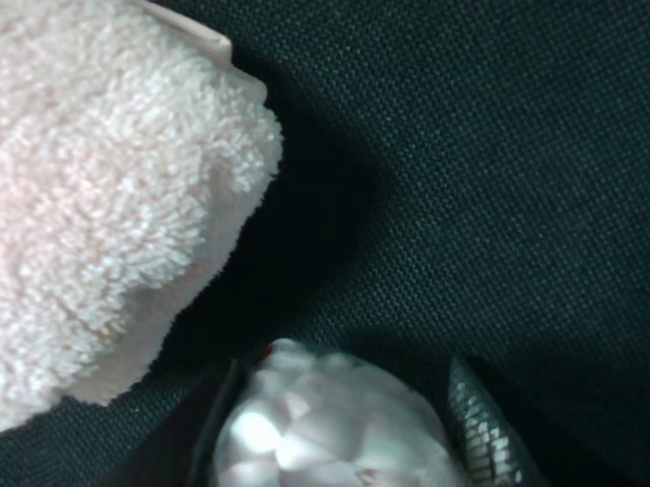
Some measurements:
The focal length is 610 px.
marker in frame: False
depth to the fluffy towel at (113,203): 9.3 cm
